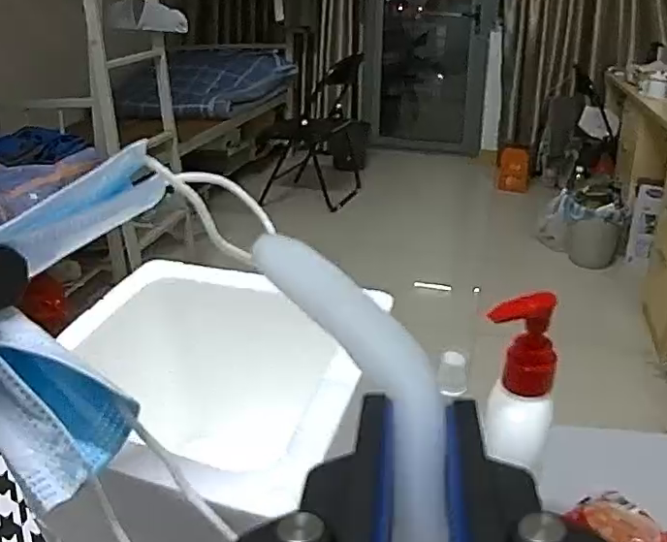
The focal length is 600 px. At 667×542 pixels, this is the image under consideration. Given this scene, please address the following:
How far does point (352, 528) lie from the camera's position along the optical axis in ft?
0.254

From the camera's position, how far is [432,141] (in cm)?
396.0

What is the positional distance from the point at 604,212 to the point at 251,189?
186.4 centimetres

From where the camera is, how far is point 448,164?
3.770 metres

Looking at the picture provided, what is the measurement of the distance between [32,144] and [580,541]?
2.070 metres

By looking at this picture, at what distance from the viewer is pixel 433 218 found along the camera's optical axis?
2920 millimetres

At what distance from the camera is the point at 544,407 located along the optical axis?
11.28 inches

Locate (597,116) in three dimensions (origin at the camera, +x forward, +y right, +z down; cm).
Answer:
(278.6, 134.8, -80.3)

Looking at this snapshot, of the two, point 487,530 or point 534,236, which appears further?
point 534,236

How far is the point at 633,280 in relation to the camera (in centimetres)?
228.5

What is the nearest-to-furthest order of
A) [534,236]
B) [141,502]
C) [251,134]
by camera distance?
[141,502]
[534,236]
[251,134]

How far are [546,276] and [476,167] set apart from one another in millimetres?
1494

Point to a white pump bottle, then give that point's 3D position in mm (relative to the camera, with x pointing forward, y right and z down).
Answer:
(520, 398), at (290, 94, 66)

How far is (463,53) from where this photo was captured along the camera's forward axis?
363.4 cm

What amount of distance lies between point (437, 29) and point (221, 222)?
195.4cm

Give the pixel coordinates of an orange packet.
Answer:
(621,528)

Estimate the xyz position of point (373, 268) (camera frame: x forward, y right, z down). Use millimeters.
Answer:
(2431, 164, -12)

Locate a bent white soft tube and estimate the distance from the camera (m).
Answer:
(360,318), 0.135 m

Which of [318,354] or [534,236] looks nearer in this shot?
[318,354]

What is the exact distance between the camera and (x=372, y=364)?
128 mm
